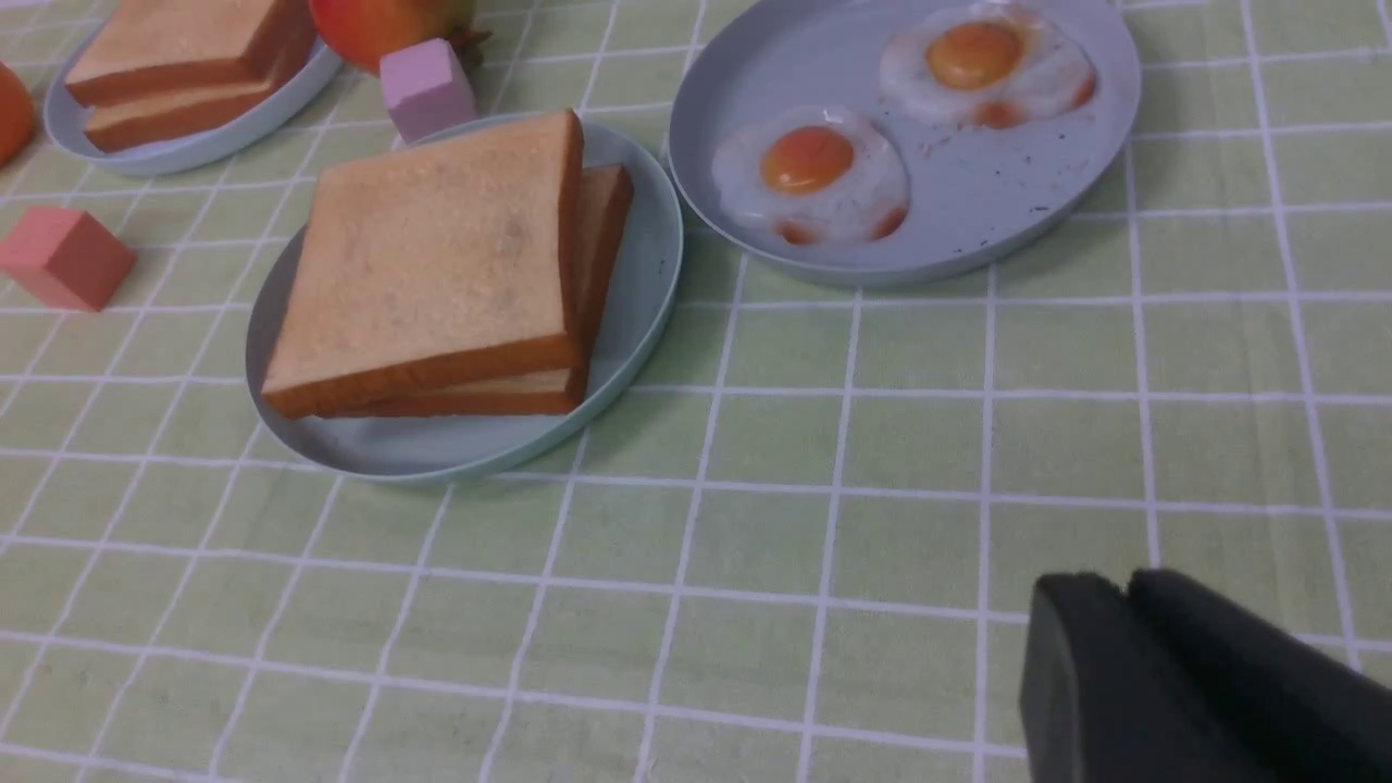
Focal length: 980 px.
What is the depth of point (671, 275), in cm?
39.4
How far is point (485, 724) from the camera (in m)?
0.314
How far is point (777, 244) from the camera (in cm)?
39.2
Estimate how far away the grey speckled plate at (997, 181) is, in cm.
38.6
